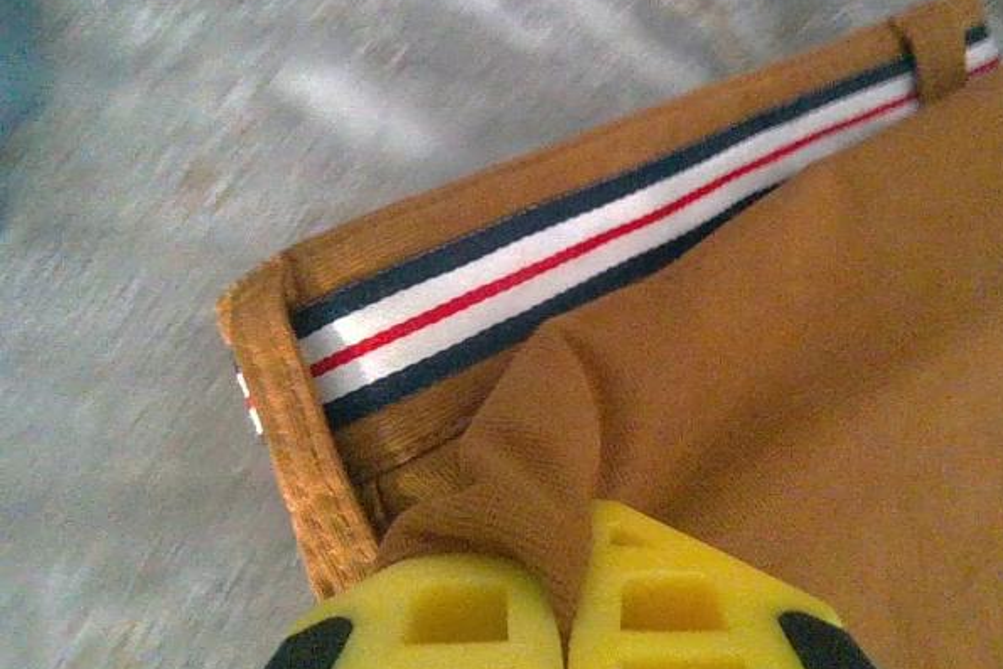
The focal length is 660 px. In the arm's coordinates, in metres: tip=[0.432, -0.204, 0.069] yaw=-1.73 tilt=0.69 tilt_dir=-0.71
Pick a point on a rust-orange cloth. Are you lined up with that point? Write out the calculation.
Rust-orange cloth: pixel (833, 393)
Going straight down, the gripper lands at: (464, 492)
Gap right in the picture ~ 0.073 m
Gap up in the picture ~ 0.021 m
Picture right, in the arm's axes = (cos(yaw), sin(yaw)) = (cos(-1.73), sin(-1.73)) = (-0.159, -0.987)
Picture up, in the arm's axes = (-sin(yaw), cos(yaw)) = (0.987, -0.159)
Move = gap right * picture right + gap up * picture up = 0.073 * (-0.159, -0.987) + 0.021 * (0.987, -0.159) = (0.009, -0.075) m
Target = tip + move = (0.432, -0.204) + (0.009, -0.075) = (0.441, -0.279) m
Length of the move = sqrt(0.009**2 + (-0.075)**2) = 0.076 m
Lined up (within 0.02 m)? 0.076 >= 0.02, so no
